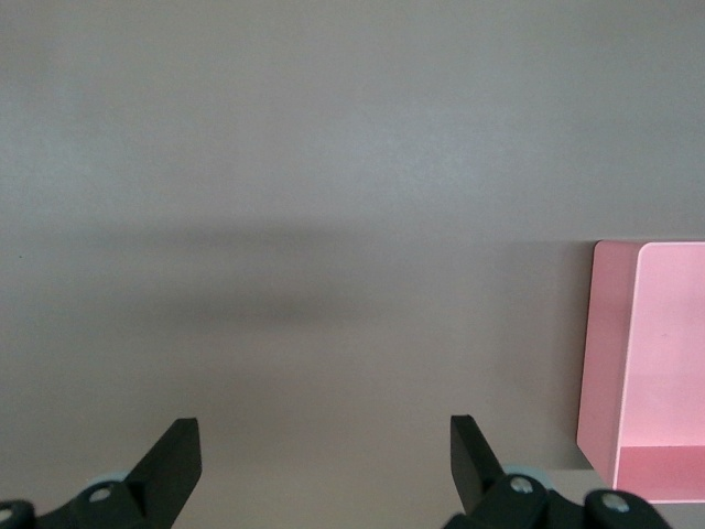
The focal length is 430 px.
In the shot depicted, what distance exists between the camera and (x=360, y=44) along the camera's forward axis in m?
0.508

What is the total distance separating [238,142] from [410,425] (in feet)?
1.443

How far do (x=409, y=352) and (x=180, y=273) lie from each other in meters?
0.318

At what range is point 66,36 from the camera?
1.645 ft

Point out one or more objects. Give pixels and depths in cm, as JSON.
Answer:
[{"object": "bin", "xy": [650, 364], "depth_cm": 58.3}]

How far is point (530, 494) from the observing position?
0.100 metres

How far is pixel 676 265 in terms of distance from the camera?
56.1cm

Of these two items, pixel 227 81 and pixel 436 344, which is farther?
pixel 436 344

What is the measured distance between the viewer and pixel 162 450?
0.412ft

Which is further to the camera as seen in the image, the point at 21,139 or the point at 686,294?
the point at 686,294

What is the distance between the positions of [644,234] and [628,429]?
277 mm

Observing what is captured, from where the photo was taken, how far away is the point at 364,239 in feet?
1.797

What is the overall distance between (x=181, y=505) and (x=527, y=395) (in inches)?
21.75

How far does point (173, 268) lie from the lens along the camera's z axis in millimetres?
549

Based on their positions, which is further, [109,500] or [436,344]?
[436,344]

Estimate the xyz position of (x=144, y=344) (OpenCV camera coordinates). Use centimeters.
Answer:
(-28.0, 10.4, 56.4)

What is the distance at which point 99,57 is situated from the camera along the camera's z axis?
505 mm

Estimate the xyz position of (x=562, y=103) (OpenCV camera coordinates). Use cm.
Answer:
(25.7, -20.2, 52.4)
